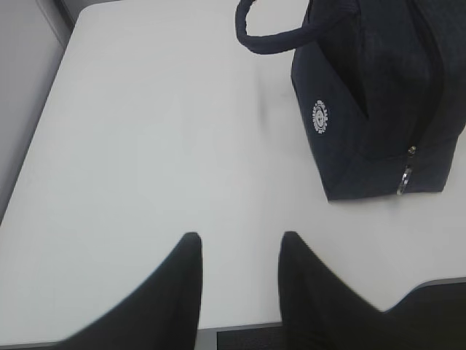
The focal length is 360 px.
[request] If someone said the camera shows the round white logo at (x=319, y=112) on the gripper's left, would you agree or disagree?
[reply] disagree
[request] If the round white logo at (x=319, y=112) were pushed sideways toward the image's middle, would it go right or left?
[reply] left
